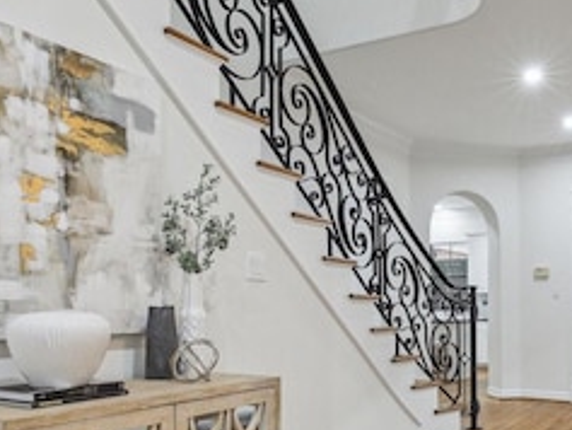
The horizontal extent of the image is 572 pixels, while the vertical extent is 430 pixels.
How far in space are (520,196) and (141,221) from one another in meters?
5.60

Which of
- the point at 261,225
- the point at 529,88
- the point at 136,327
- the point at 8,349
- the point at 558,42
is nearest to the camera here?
the point at 8,349

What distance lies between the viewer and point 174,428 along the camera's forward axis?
5.97ft

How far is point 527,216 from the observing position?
6895 millimetres

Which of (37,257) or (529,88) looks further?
(529,88)

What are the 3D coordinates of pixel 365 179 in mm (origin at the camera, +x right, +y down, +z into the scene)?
(502, -194, 3895)

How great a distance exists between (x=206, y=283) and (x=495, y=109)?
12.4 feet

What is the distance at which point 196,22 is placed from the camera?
113 inches

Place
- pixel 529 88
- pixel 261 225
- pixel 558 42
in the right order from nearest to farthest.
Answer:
pixel 261 225, pixel 558 42, pixel 529 88

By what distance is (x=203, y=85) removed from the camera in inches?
107

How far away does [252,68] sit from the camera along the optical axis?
16.7ft

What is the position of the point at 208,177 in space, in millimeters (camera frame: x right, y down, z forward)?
(-279, -128, 2675)

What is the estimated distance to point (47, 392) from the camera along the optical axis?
64.0 inches

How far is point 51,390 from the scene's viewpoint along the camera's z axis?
5.47 feet

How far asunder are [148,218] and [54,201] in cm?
36

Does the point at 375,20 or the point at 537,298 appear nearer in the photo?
the point at 375,20

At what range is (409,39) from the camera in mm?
4298

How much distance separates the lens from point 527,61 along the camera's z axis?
447 centimetres

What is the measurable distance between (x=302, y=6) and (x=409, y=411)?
2978 mm

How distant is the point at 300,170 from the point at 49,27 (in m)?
1.37

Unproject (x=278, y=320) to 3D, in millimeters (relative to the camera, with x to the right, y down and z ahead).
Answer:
(-18, 490, 2942)

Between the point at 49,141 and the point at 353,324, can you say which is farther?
the point at 353,324

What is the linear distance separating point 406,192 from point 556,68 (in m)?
2.49
